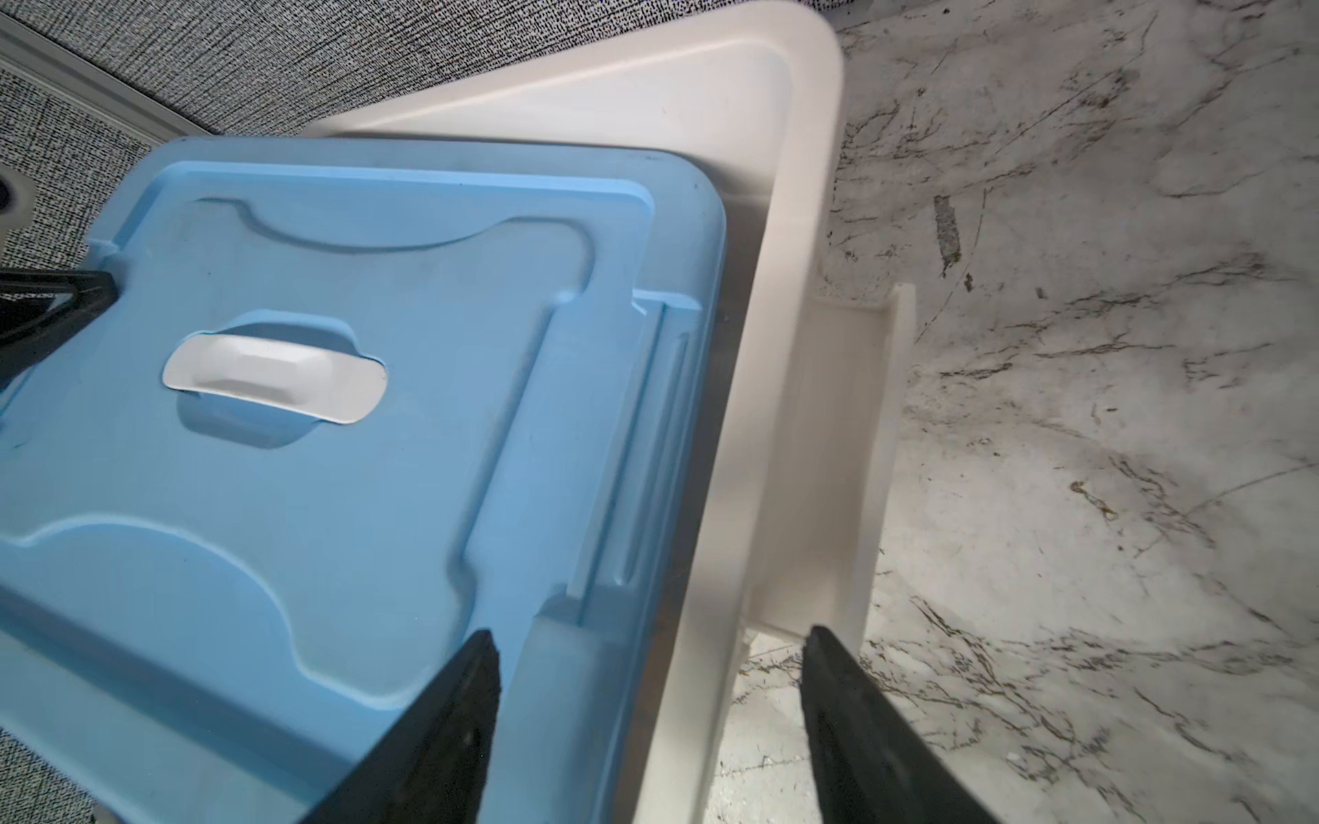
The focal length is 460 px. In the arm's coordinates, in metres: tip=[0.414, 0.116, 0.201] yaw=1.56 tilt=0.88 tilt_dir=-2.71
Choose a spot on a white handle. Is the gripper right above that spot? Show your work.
White handle: at (276, 382)
Going straight down, the gripper lands at: (664, 646)
Error right in the image ≈ -0.153 m
Error up in the image ≈ 0.080 m
Image right, in the arm's axes = (cos(yaw), sin(yaw)) = (cos(1.56), sin(1.56)) = (0.011, 1.000)
Image up, in the arm's axes = (-sin(yaw), cos(yaw)) = (-1.000, 0.011)
Move = error right × image right + error up × image up = -0.153 × (0.011, 1.000) + 0.080 × (-1.000, 0.011) = (-0.082, -0.152) m
New position = tip + move = (0.414, 0.116) + (-0.082, -0.152) = (0.332, -0.036) m
Distance to move = √((-0.082)² + (-0.152)²) = 0.173 m
Lined up (within 0.02 m)? 0.173 ≥ 0.02, so no
